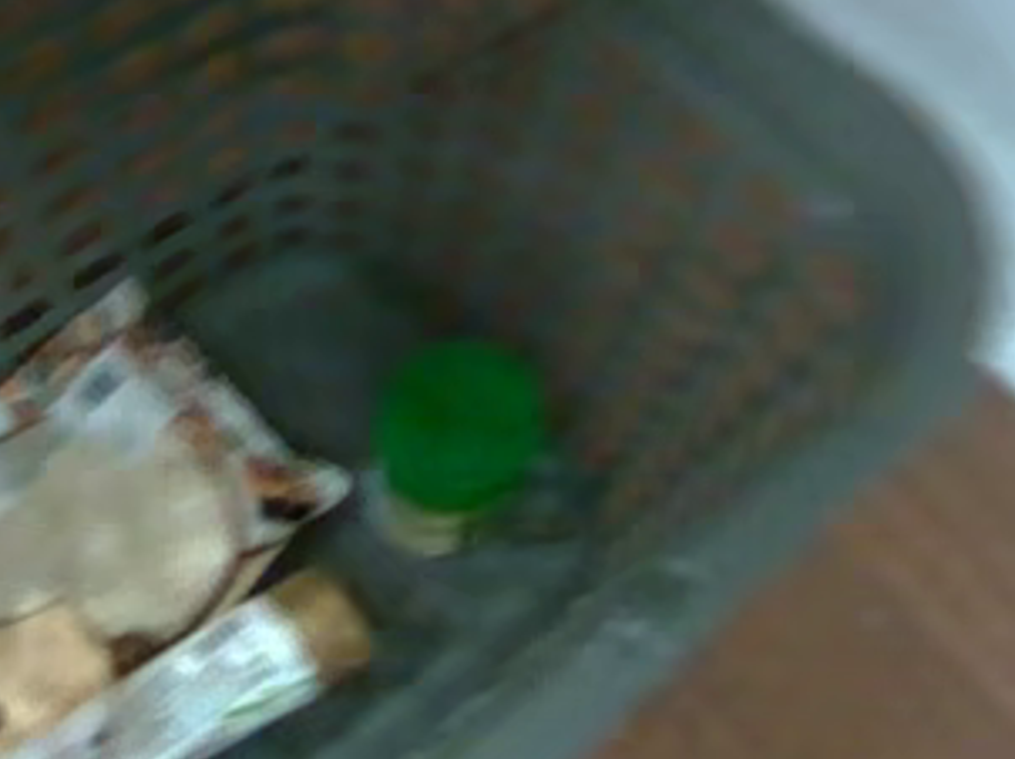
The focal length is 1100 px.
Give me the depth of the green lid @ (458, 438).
43.8 cm.
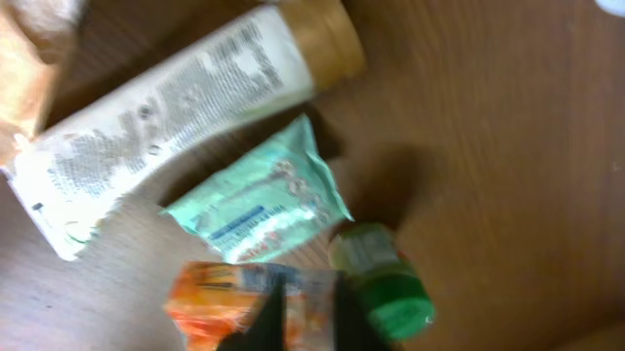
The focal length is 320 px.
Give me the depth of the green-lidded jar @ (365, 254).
26.1 cm.
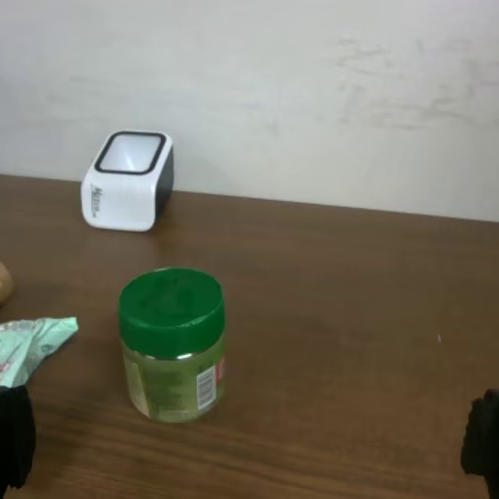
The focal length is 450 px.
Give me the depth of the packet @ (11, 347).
30.3 cm.
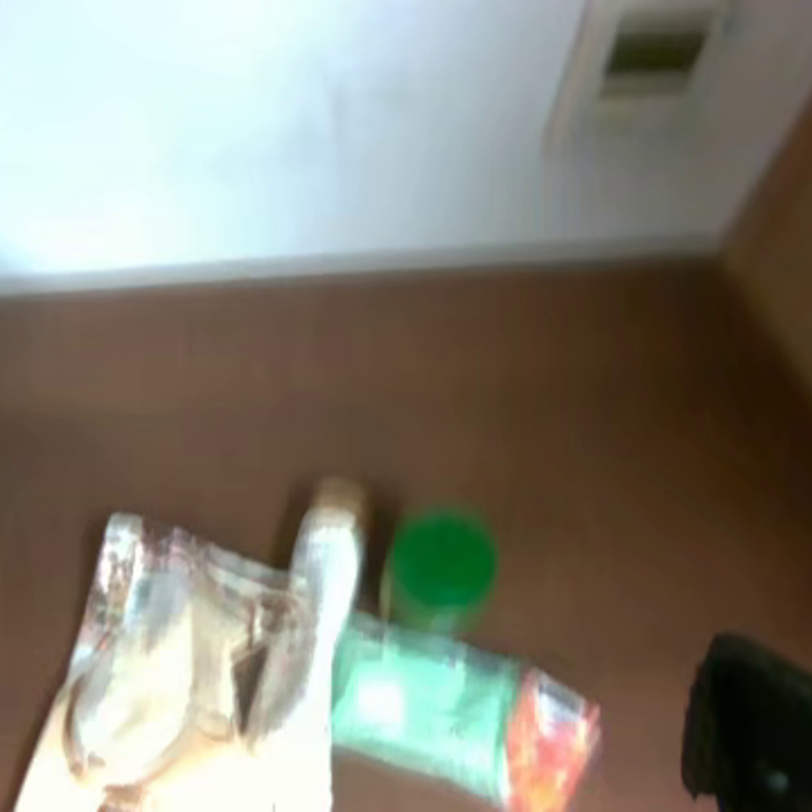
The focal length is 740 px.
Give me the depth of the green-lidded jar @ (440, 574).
45.6 cm.
